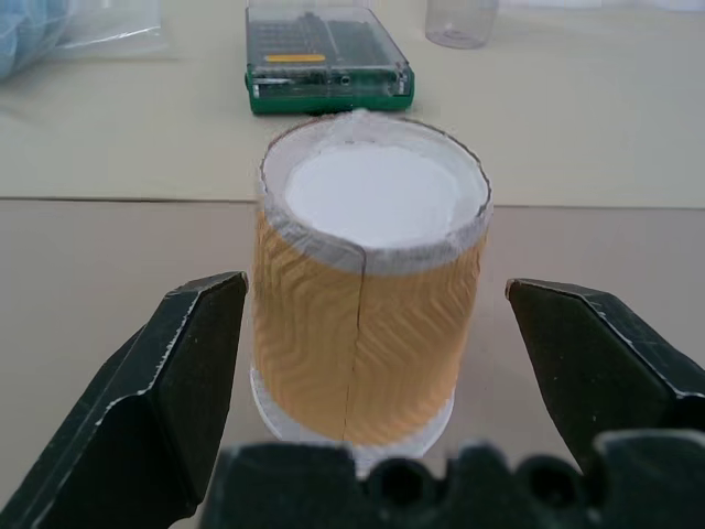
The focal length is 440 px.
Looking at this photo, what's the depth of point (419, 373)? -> 3.8 in, roughly.
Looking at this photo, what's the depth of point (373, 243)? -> 3.2 in, roughly.
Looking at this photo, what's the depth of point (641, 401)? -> 2.4 in, roughly.
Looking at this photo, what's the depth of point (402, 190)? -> 3.8 in, roughly.
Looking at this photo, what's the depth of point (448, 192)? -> 3.8 in, roughly.
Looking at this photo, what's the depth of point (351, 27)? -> 13.8 in, roughly.
